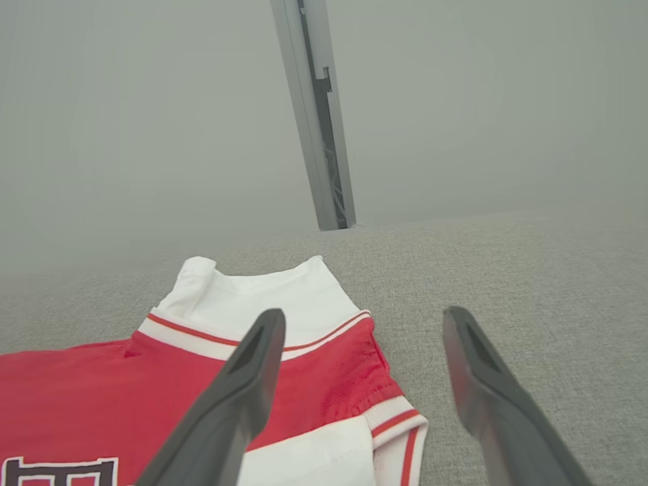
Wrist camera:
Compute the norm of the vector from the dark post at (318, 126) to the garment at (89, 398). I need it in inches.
about 20.7in

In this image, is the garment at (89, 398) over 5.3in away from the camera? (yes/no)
yes

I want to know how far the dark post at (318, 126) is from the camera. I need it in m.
about 0.659m

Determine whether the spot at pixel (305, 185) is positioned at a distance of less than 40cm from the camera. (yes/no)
no

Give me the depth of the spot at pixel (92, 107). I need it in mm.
about 680mm

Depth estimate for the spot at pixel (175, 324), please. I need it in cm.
about 25.4cm

